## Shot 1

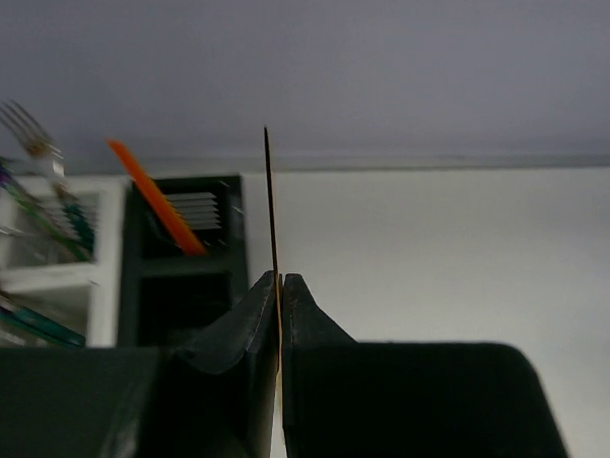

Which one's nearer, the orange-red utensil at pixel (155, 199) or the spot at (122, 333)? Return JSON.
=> {"value": "spot at (122, 333)"}
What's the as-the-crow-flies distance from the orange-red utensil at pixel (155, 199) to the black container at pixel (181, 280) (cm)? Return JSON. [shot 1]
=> {"value_cm": 8.2}
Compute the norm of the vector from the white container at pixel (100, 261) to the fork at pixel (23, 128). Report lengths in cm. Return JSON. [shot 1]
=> {"value_cm": 12.9}
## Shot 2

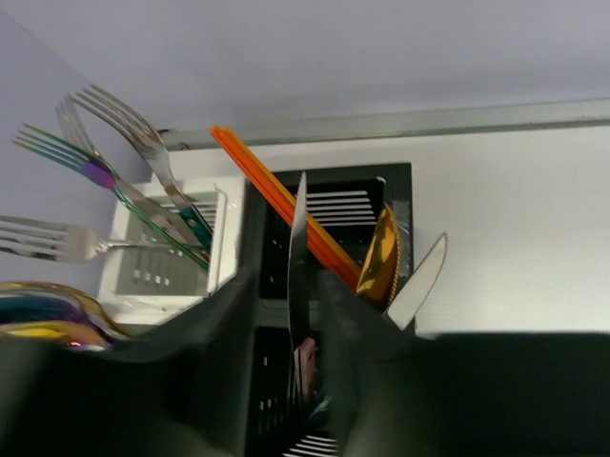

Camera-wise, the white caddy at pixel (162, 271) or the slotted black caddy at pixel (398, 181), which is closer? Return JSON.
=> {"value": "slotted black caddy"}
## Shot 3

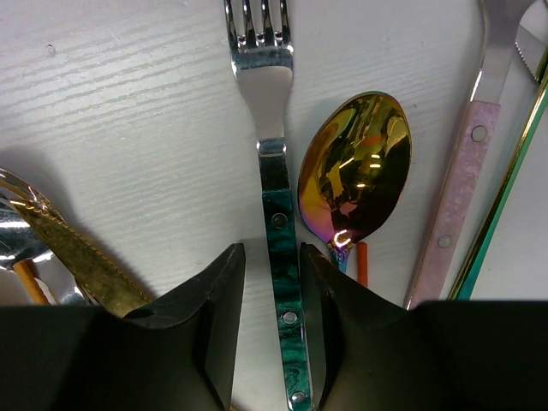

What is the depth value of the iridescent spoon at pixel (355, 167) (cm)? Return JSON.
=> {"value_cm": 11.5}
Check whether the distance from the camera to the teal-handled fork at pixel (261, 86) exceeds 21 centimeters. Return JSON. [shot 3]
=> {"value": false}
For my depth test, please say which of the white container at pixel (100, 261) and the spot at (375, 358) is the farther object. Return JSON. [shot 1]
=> {"value": "white container at pixel (100, 261)"}
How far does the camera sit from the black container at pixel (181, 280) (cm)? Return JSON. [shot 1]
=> {"value_cm": 34.4}
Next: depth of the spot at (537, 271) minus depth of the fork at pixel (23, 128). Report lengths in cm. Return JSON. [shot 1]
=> {"value_cm": 19.4}
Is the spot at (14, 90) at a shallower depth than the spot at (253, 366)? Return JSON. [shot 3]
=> {"value": true}
